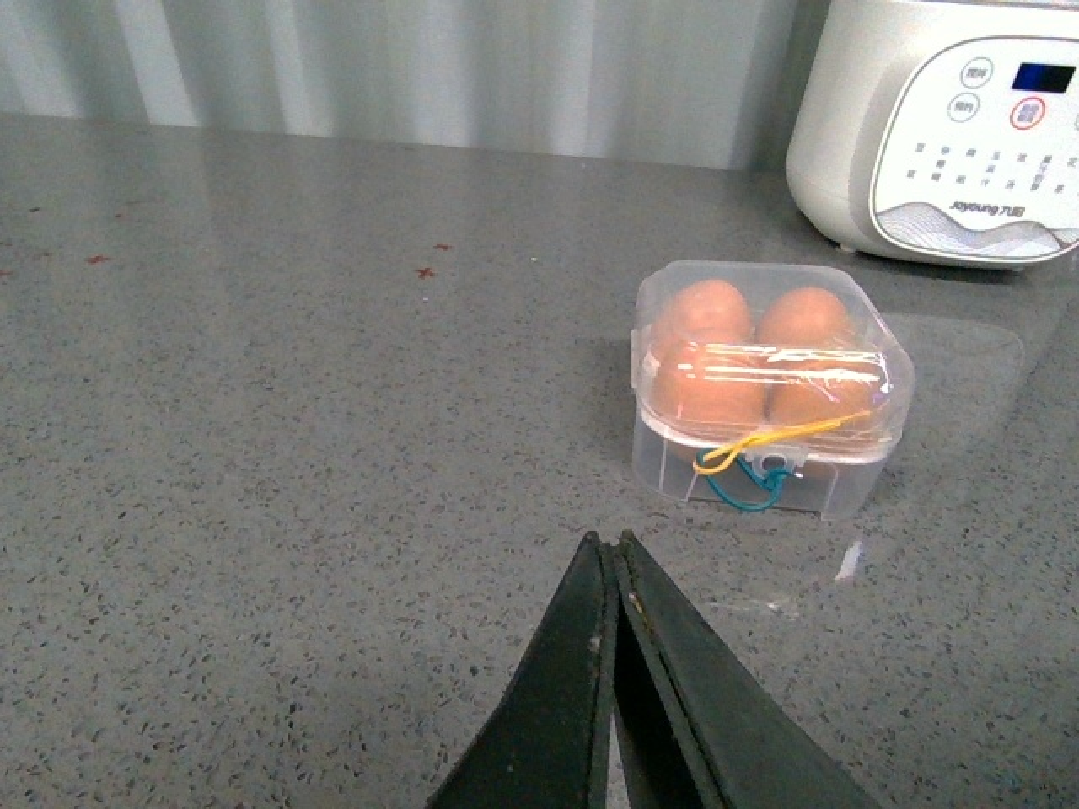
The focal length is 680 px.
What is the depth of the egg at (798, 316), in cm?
26.1
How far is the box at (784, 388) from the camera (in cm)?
23.6
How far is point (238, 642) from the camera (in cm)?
19.7
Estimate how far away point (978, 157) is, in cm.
41.1
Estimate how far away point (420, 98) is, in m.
0.686
